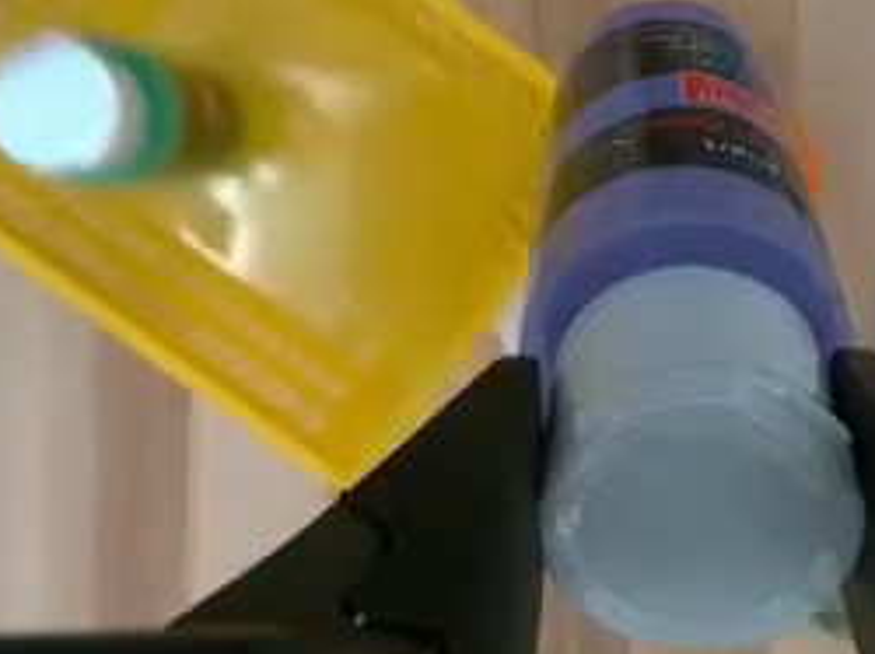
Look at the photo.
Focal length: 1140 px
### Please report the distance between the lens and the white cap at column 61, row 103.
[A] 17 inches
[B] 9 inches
[B]

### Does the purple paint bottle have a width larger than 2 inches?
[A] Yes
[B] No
[B]

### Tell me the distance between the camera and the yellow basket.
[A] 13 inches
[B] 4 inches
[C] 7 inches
[A]

